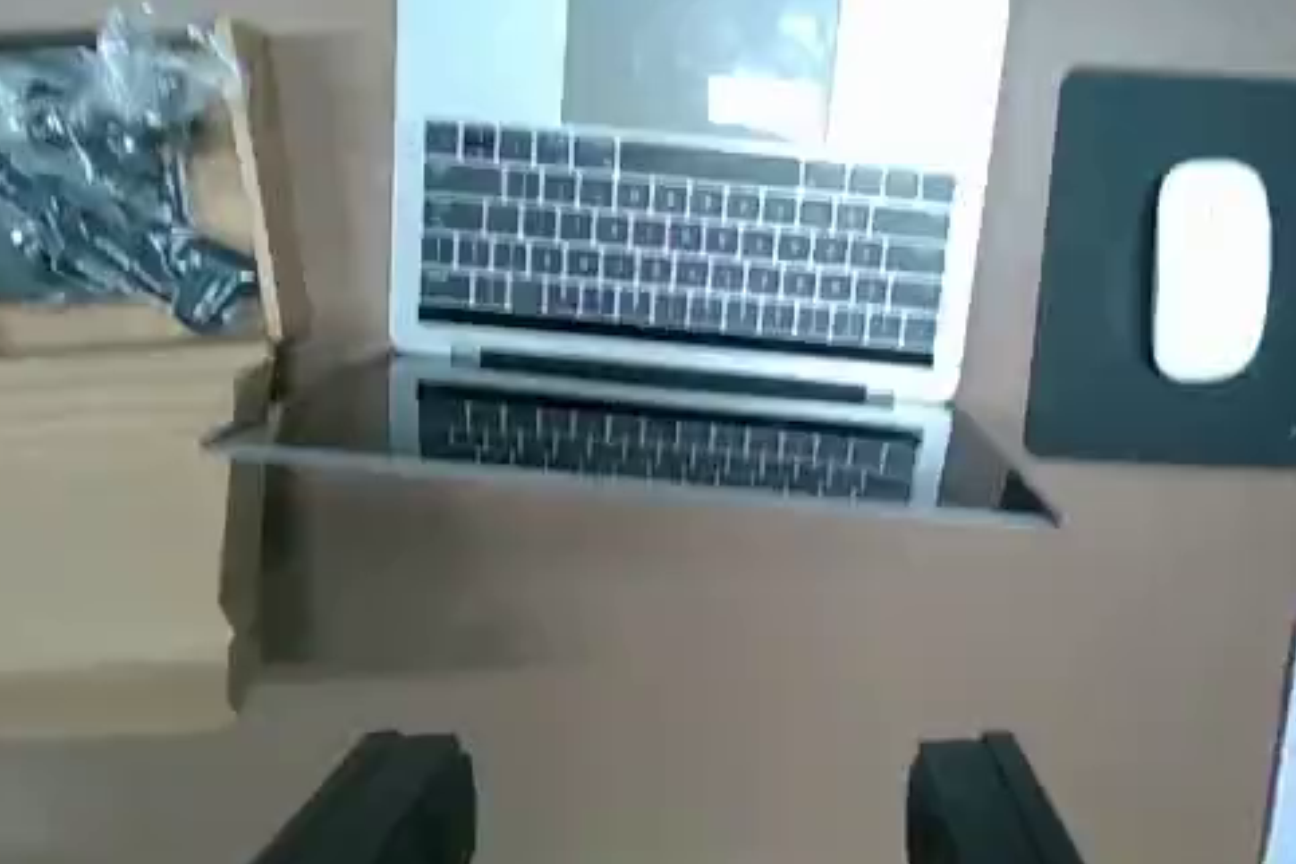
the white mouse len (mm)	115
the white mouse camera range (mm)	527
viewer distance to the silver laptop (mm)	539
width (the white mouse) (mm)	59
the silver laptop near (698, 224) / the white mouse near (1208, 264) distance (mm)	262
